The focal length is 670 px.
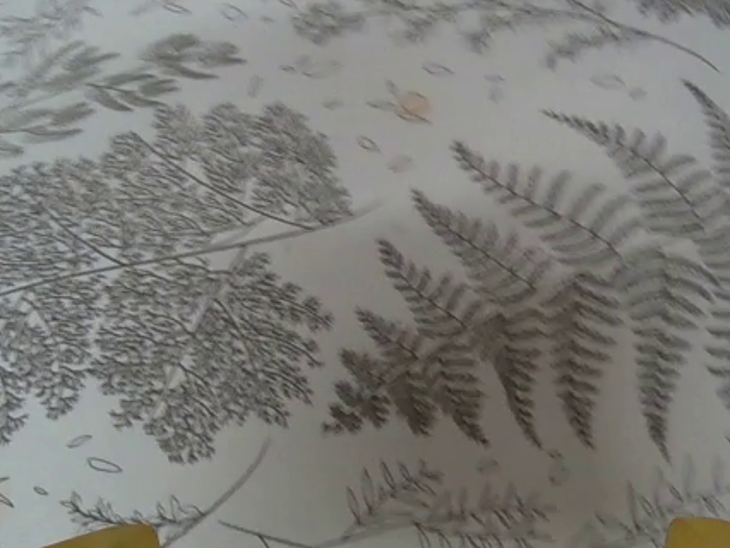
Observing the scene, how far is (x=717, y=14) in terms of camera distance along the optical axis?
0.206m

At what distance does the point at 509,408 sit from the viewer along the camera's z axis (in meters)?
0.164

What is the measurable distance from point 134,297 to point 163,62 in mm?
80

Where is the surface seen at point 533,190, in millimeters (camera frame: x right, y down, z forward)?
(48, -23, 188)

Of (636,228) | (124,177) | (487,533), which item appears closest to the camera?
(487,533)

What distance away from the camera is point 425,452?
0.162m

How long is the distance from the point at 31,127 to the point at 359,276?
11.5 cm

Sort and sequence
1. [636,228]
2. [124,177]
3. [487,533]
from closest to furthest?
[487,533], [636,228], [124,177]

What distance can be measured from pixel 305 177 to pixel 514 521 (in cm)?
11.0

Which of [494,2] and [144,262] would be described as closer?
[144,262]

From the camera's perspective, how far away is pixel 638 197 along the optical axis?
0.184 m

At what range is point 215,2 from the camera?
227 millimetres

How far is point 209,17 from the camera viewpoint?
22.5 centimetres

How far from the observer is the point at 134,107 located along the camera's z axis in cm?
21.3

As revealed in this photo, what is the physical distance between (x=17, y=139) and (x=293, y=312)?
106 mm

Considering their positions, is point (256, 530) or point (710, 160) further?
point (710, 160)

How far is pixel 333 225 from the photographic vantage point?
19.0 centimetres

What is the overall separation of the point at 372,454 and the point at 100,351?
78 millimetres

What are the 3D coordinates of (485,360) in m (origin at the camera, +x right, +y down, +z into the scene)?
(0.031, 0.022, 0.170)

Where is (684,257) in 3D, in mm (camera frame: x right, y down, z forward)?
(86, -4, 175)

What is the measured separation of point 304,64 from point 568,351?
0.120 m

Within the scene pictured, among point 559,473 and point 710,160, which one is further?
point 710,160

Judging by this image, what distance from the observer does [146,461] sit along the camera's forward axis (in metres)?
0.168
